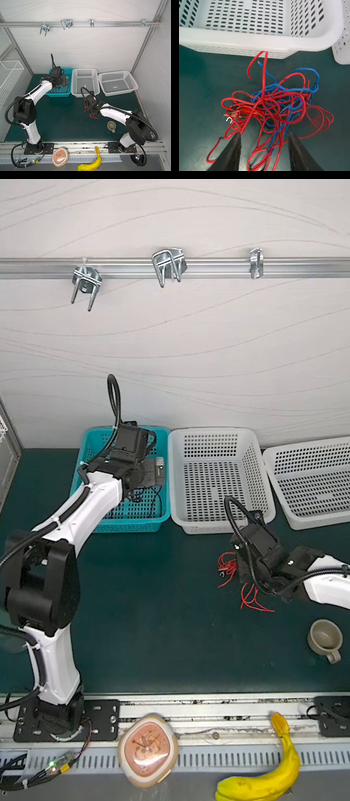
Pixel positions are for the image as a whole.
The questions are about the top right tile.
required lateral move for the fork terminal @ x=229, y=117:
Left.
